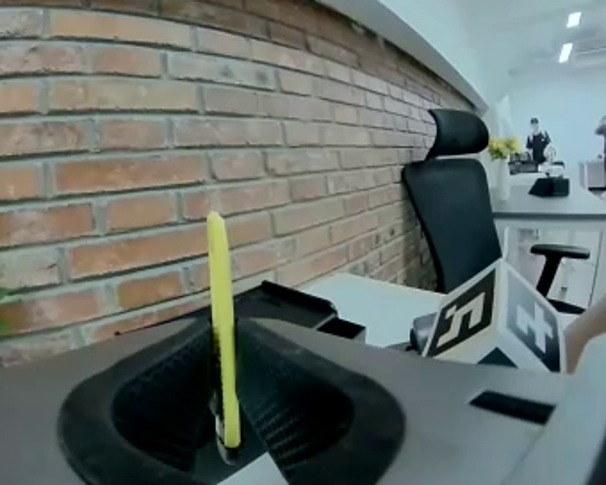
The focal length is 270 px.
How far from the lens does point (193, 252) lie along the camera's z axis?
422mm

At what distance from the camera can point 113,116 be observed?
294mm

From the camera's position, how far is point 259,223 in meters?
0.518

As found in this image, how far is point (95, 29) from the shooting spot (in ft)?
0.791

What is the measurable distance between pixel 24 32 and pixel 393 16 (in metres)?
0.925

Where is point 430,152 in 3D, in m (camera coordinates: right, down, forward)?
(0.499, -0.322, 1.003)

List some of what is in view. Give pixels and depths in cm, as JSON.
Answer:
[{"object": "thin yellow strip", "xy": [218, 316], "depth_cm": 10.6}]

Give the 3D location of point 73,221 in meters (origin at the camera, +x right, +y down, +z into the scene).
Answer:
(-0.304, -0.016, 0.279)

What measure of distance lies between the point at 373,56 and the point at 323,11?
0.275 meters

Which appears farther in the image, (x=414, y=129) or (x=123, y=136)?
(x=414, y=129)

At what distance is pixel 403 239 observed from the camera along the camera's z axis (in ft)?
3.431

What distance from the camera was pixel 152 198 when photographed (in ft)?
1.173

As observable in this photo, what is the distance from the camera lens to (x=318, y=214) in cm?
64.8

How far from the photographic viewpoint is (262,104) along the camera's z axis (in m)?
0.494

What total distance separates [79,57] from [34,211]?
0.777ft

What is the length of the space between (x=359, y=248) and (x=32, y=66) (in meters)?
0.834

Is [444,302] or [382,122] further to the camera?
[382,122]

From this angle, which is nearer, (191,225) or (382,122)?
(191,225)
